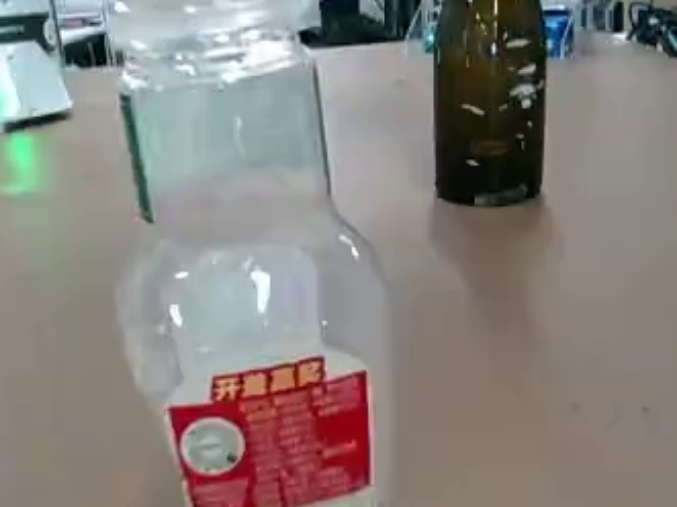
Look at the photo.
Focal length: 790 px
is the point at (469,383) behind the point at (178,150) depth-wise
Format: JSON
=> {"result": true}
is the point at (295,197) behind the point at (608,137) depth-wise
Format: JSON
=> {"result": false}
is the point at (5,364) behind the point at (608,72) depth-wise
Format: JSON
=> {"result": false}
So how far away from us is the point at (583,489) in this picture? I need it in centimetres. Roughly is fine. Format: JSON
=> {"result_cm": 30}
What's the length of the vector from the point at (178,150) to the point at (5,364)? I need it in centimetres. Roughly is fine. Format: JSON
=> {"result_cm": 32}
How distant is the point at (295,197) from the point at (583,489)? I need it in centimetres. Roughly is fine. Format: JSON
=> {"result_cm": 20}
